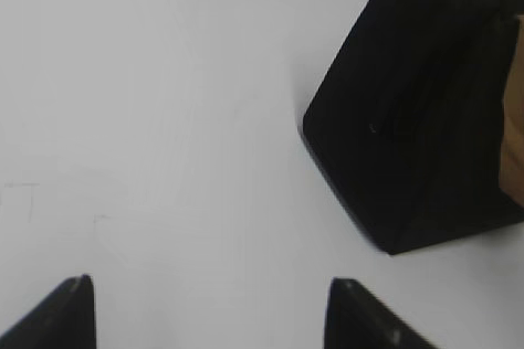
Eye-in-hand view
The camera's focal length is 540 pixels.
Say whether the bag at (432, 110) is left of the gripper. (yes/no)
No
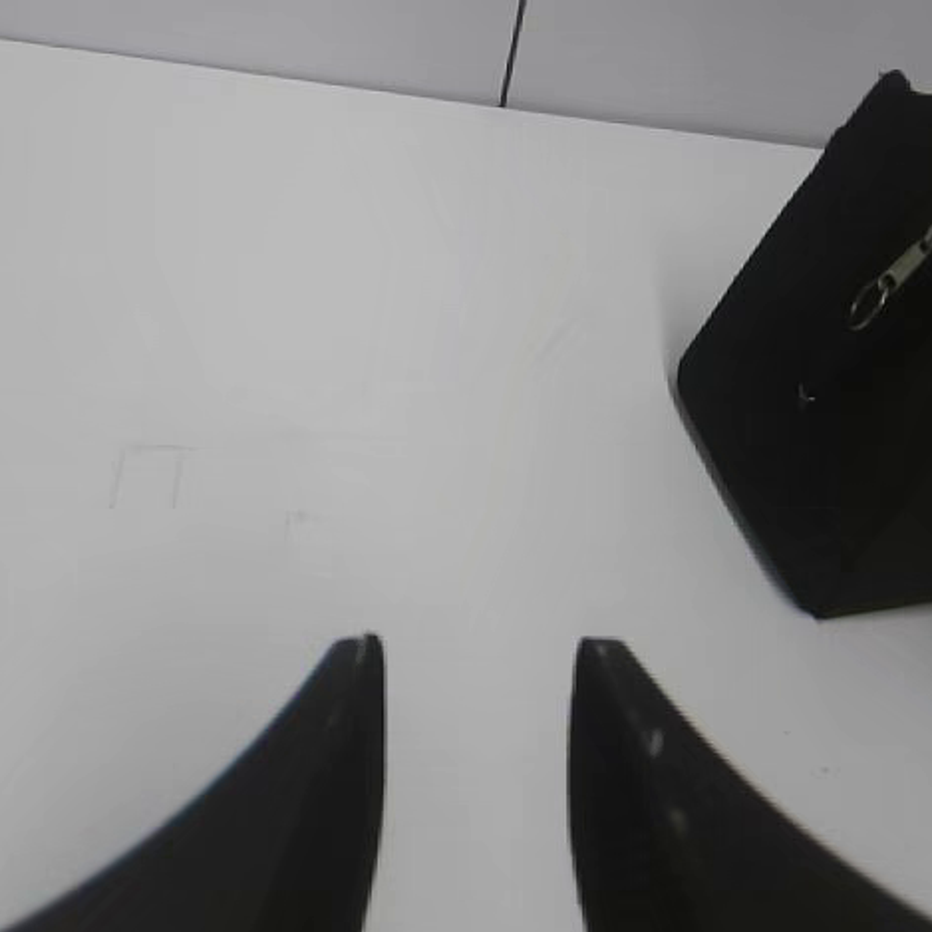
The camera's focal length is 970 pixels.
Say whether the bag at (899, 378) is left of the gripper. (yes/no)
No
